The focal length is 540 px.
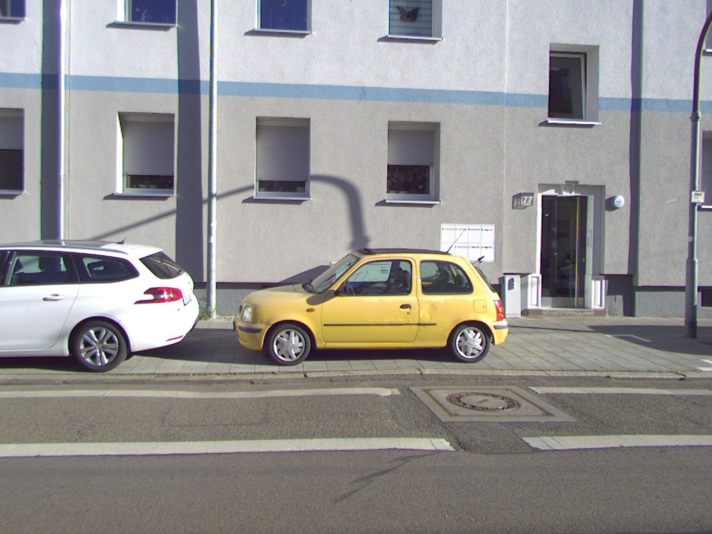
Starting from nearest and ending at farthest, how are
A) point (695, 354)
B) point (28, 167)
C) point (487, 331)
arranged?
point (487, 331), point (695, 354), point (28, 167)

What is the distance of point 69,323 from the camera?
239 inches

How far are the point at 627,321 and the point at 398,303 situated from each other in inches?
225

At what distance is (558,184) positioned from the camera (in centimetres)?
1101

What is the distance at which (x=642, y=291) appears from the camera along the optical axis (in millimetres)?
11212

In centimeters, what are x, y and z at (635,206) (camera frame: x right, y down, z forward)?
(553, -118, 1108)

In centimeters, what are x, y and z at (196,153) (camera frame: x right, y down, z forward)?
(-297, -202, 969)

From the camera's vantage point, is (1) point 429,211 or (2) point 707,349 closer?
(2) point 707,349

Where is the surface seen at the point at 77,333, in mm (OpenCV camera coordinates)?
(-3259, 751, 6067)

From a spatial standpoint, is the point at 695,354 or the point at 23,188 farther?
the point at 23,188

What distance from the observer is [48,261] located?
6619 millimetres

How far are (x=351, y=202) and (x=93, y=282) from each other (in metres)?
5.20

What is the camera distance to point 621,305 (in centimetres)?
1123

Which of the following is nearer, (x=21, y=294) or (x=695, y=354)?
(x=21, y=294)

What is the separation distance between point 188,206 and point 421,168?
465 centimetres

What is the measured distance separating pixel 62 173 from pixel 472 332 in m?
7.51

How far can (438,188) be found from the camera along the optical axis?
10.5 m

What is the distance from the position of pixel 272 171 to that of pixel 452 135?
3536mm

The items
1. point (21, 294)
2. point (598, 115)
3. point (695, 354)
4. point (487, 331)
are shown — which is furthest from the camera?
point (598, 115)

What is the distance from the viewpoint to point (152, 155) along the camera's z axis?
9921mm

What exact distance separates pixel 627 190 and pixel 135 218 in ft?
31.3

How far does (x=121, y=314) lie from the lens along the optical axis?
616 cm

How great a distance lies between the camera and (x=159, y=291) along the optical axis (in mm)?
6350
